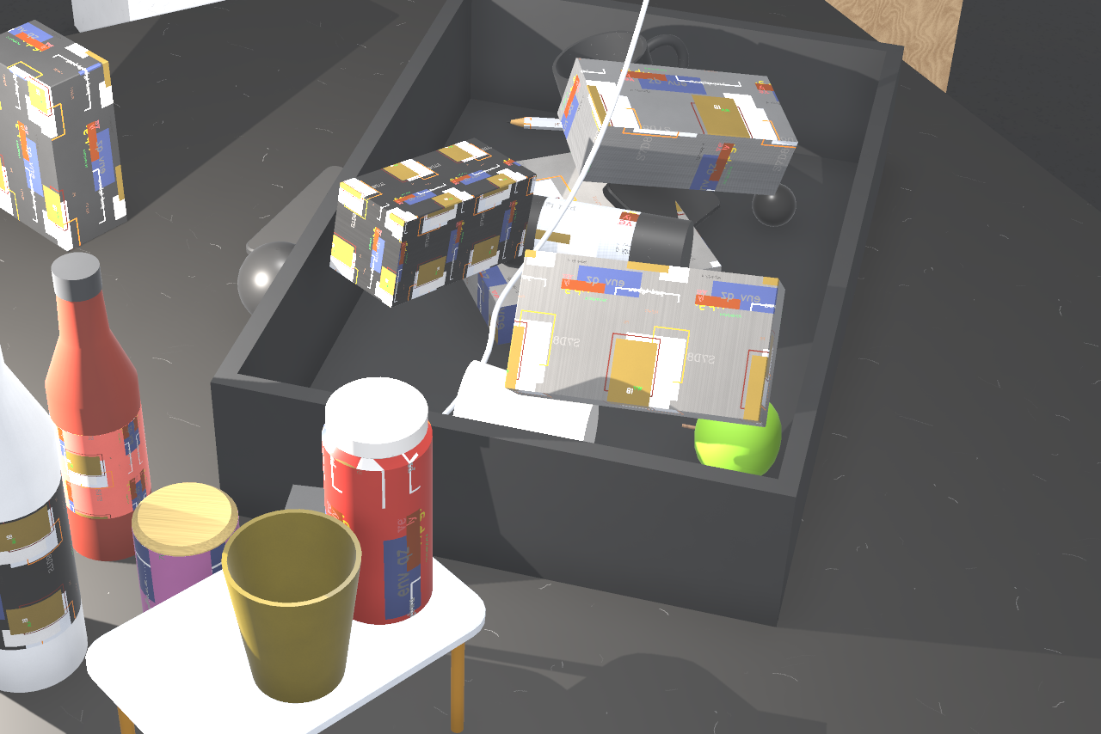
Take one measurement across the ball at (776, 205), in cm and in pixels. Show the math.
Actual span: about 3.6 cm
Edge pixels: (755, 215), (795, 198)
Span in the image = sqrt((795 - 755)^2 + (215 - 198)^2) = 43 px
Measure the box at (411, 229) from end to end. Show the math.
Actual span: about 16.1 cm
Edge pixels: (331, 256), (533, 189)
Span in the image = sqrt((533 - 331)^2 + (256 - 189)^2) = 213 px
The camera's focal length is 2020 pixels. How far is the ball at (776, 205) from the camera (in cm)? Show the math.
Distance from the camera = focal length * actual span / span in the image = 2020 * 3.6 / 43 = 169.1 cm
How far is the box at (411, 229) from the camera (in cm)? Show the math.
Distance from the camera = focal length * actual span / span in the image = 2020 * 16.1 / 213 = 152.7 cm
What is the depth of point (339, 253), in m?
1.48
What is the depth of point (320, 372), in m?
1.56
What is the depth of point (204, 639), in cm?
120.2
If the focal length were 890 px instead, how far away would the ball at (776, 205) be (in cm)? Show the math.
Distance from the camera = focal length * actual span / span in the image = 890 * 3.6 / 43 = 74.5 cm
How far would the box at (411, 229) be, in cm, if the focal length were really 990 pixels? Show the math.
Distance from the camera = focal length * actual span / span in the image = 990 * 16.1 / 213 = 74.8 cm
